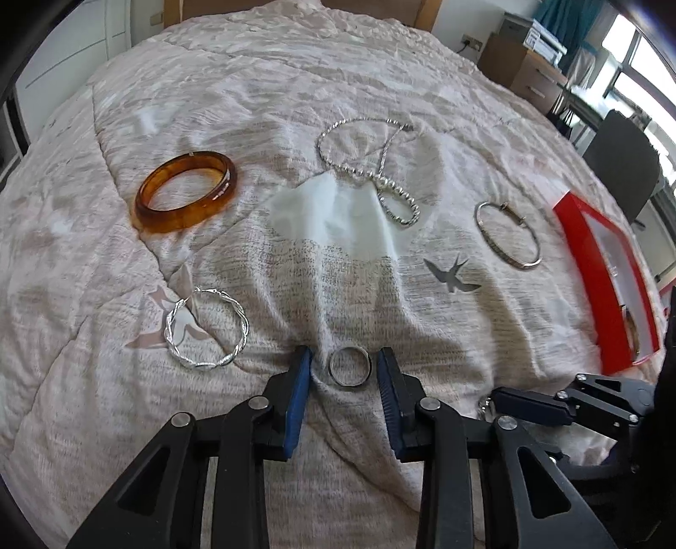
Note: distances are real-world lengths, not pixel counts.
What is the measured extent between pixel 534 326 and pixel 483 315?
47 mm

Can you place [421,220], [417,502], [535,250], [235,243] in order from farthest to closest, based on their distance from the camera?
[535,250] > [421,220] > [235,243] > [417,502]

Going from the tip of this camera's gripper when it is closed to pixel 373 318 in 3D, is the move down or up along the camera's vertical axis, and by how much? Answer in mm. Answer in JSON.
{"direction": "up", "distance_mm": 21}

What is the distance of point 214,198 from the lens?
0.137 m

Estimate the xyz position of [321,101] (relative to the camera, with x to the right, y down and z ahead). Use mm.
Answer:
(-22, -190, 217)

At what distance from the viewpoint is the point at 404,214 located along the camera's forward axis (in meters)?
0.156

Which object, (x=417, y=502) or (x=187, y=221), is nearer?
(x=417, y=502)

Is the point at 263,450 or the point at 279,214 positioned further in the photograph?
the point at 279,214

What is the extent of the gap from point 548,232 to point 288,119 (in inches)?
10.55

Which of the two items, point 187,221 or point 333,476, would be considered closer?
point 333,476

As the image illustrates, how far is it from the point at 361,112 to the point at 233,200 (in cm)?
16.6

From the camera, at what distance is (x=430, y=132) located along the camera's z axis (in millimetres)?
220

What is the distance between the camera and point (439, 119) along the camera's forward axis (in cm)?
24.9

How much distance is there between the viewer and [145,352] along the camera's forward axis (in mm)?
90

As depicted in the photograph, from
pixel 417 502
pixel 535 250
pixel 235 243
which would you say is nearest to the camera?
pixel 417 502

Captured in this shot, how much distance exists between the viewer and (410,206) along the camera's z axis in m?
0.161

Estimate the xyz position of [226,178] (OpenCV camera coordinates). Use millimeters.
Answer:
(-76, -70, 146)

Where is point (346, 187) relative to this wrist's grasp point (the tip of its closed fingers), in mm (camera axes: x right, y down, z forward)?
(2, -100, 29)

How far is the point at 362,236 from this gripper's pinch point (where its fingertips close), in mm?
64

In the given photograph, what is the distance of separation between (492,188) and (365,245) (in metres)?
0.156

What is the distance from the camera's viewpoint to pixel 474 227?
167 mm

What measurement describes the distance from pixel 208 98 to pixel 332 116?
14.4 cm

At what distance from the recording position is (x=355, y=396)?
0.102 metres

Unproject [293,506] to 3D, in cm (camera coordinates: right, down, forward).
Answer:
(-2.2, 9.3, 8.0)

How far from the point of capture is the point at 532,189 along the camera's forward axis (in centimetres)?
22.5

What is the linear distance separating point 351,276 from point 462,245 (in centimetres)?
7.7

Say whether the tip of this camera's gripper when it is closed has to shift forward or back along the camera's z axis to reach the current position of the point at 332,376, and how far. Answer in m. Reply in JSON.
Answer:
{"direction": "back", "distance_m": 0.026}
